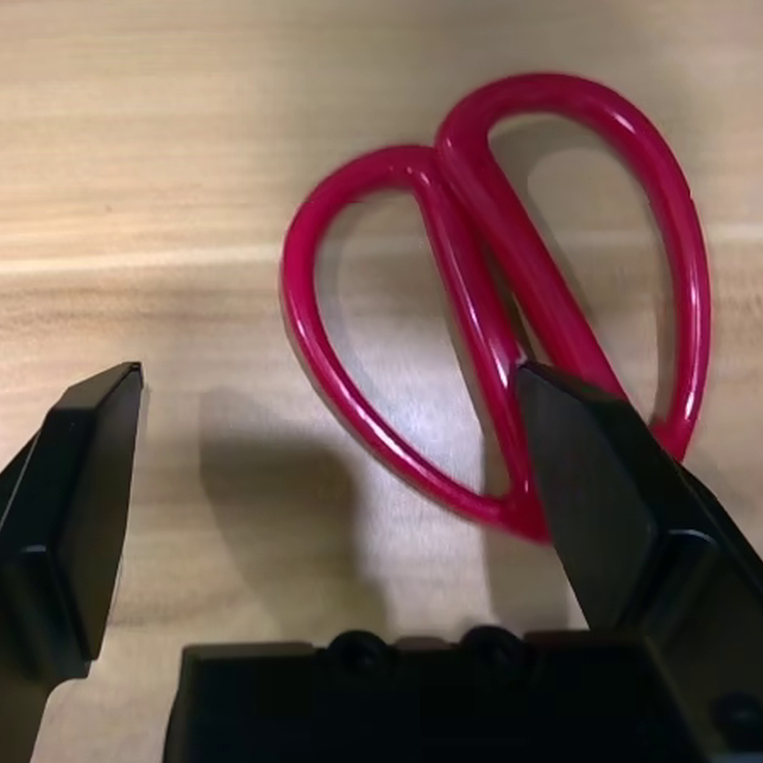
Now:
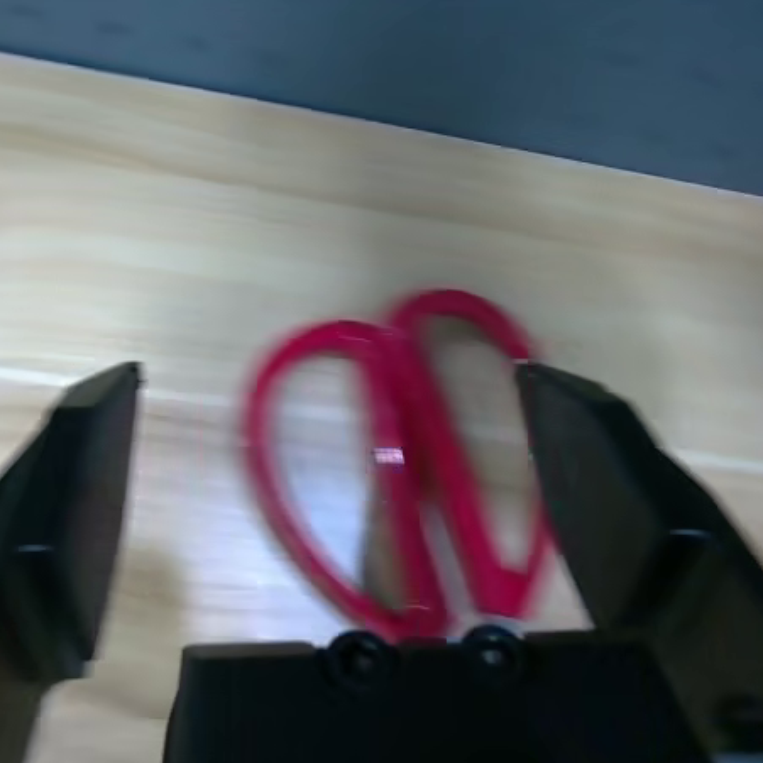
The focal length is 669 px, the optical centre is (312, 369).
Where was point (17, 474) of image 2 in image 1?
on the gripper
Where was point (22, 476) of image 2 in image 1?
on the gripper
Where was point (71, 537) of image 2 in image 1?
on the gripper
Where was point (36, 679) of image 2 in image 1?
on the gripper
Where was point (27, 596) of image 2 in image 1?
on the gripper
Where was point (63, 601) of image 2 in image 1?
on the gripper
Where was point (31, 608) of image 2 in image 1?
on the gripper
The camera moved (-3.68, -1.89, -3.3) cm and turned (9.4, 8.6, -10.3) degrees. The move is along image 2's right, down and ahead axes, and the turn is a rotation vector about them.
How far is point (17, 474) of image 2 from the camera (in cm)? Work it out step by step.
Same point in image 1: it moves with the camera, so can't triangulate
Estimated depth ~ 8.7 cm
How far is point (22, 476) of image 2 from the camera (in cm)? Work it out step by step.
Same point in image 1: it moves with the camera, so can't triangulate
Estimated depth ~ 8.7 cm
